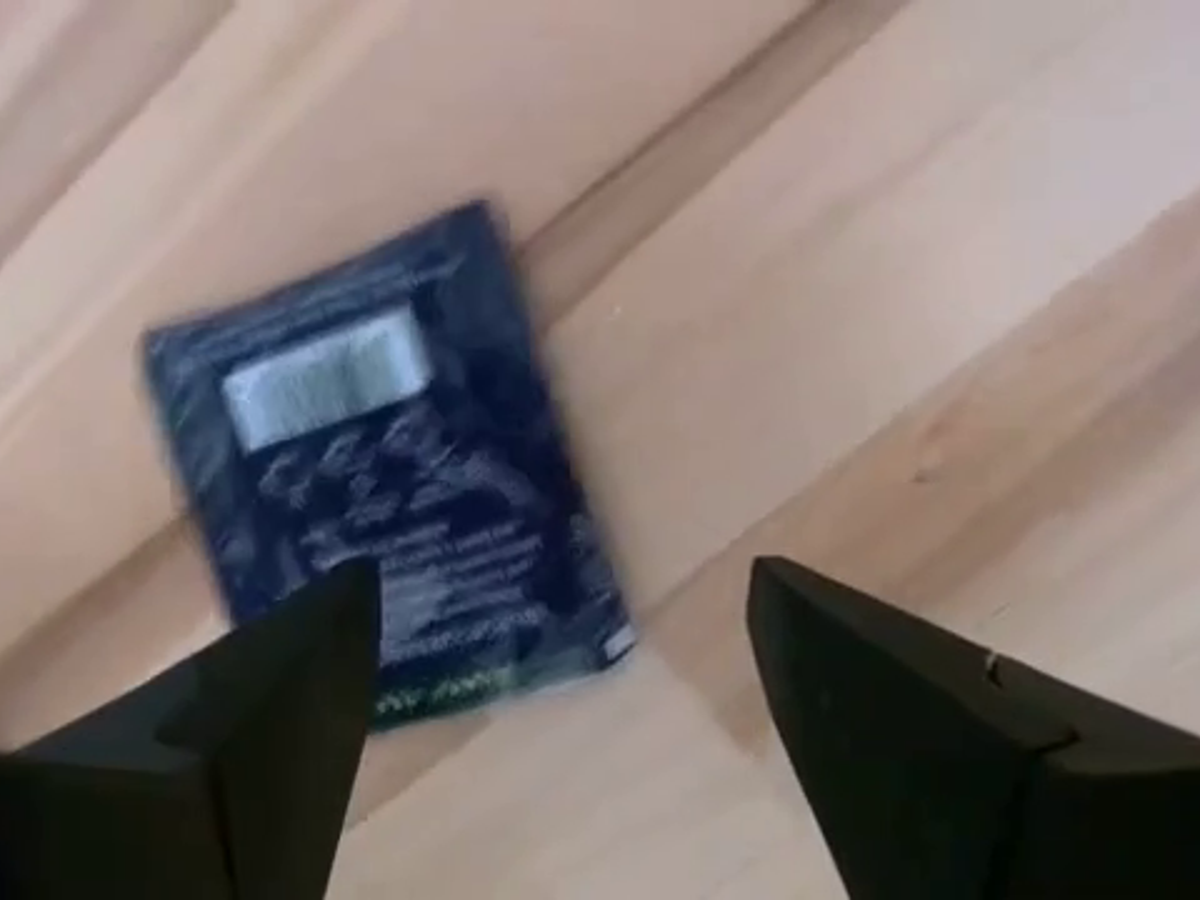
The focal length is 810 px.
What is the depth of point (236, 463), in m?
0.130
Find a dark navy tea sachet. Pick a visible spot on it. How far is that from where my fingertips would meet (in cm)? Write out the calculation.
Where the fingertips would meet: pixel (571, 598), depth ~ 11.0 cm
Dark navy tea sachet: pixel (378, 463), depth ~ 12.6 cm
Forward = object depth - fingertip depth = 12.6 - 11.0 = 1.6 cm
Right of the fingertips ~ -2.8 cm
Down from the fingertips ~ -1.8 cm
Straight-line distance = sqrt(forward**2 + right**2 + down**2) = sqrt(1.6**2 + (-2.8)**2 + (-1.8)**2) = 3.7 cm
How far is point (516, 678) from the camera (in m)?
0.132
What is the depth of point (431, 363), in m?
0.122
